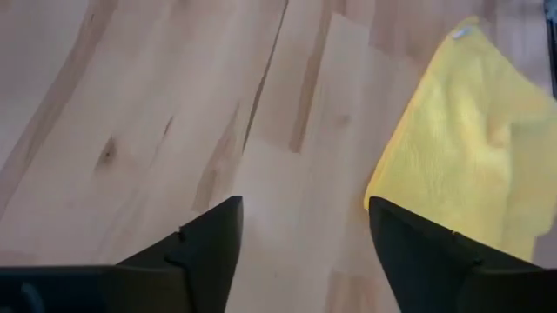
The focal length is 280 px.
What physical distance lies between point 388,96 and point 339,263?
16.2 centimetres

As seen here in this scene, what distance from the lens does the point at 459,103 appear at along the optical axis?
29.4 centimetres

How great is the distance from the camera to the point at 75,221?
16.6 cm

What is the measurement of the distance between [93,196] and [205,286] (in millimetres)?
142

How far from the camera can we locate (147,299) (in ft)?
0.145

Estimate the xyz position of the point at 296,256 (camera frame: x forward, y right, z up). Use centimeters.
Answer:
(20.4, 1.1, -7.1)

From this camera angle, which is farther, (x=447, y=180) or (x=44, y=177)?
(x=447, y=180)

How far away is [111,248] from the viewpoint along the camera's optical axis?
169mm

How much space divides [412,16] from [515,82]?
0.152 meters

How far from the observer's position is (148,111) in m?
0.195

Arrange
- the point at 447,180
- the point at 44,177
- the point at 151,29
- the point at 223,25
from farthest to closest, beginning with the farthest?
the point at 447,180, the point at 223,25, the point at 151,29, the point at 44,177

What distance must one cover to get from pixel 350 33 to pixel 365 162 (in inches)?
5.11

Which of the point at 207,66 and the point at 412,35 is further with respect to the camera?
the point at 412,35

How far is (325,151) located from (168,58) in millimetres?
141

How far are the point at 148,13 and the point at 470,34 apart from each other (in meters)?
0.351

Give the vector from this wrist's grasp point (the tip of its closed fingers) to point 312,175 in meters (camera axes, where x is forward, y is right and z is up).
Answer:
(0.114, 0.015, 0.006)

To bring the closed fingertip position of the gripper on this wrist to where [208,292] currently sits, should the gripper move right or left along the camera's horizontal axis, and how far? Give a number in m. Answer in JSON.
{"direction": "left", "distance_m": 0.028}

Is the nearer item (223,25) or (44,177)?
(44,177)

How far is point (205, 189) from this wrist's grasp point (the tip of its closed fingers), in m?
0.105

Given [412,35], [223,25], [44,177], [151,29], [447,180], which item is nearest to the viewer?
[44,177]

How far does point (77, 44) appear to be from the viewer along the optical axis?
0.190 metres

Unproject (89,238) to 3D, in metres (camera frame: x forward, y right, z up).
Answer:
(0.166, -0.114, -0.047)

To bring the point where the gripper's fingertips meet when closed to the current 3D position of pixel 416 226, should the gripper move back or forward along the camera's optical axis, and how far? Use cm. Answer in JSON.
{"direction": "back", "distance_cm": 3.1}

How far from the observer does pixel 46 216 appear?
0.162 meters

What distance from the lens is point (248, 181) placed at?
0.206 meters

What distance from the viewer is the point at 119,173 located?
180 mm

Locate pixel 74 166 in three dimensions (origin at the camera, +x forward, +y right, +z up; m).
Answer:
(0.173, -0.128, -0.004)
